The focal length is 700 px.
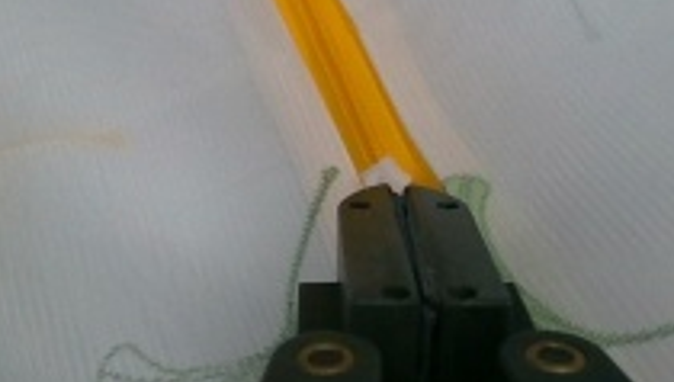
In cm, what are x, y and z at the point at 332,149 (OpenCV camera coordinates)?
(-0.1, -0.7, 11.3)

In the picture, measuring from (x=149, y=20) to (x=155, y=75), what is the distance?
0.013m

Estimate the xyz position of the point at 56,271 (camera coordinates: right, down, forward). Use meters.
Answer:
(-0.041, 0.012, 0.102)

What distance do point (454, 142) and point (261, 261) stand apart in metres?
0.040

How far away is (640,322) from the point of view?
0.352ft

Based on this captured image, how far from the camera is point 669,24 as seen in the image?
14.6 centimetres

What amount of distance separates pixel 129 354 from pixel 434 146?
5.9 cm

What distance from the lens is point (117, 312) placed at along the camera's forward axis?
100 mm

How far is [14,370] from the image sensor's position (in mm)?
98

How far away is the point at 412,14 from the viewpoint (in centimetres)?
15.4

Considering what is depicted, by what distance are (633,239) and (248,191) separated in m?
0.062

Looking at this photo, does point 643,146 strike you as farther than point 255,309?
Yes

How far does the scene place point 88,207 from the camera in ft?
0.343

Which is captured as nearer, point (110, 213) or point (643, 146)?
point (110, 213)

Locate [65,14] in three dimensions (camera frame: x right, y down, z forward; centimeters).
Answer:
(-4.9, -3.2, 12.6)

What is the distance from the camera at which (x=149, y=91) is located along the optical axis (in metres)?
0.118

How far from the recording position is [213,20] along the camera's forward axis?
128mm

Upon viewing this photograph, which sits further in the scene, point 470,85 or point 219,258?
point 470,85

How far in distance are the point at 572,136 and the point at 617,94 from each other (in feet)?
0.047

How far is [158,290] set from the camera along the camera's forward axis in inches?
4.00
